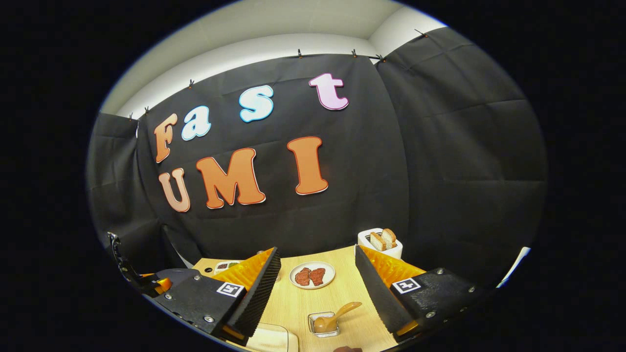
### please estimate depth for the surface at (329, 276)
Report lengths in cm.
53.2 centimeters

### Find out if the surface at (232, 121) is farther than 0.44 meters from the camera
yes

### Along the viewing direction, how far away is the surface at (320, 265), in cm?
62.7 centimeters

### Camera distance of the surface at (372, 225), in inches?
32.2 inches

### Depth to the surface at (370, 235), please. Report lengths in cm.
54.3 centimeters

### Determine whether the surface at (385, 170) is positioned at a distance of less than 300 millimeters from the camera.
no

